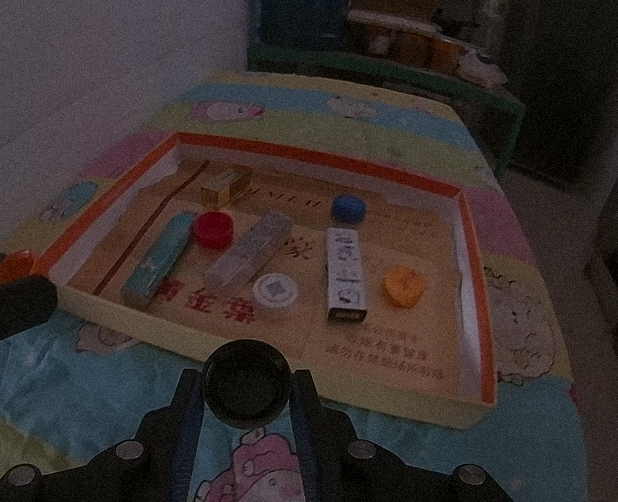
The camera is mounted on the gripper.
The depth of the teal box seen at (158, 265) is 9.1 inches.
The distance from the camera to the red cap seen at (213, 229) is 10.9 inches.
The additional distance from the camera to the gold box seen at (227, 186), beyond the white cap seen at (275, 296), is 2.9 inches.
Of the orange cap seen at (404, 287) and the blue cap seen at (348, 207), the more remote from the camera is the blue cap.
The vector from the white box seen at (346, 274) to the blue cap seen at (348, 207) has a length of 3.2 inches.
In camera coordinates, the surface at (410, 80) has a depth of 35.7 inches.
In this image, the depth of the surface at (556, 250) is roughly 52.1 inches.
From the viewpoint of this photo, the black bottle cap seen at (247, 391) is 4.4 inches away.
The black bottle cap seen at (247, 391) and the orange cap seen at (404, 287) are 6.4 inches apart.
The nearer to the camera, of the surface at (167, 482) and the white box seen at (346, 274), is the surface at (167, 482).
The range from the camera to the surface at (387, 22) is 34.7 inches.
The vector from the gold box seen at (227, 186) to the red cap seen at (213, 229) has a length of 1.8 inches.
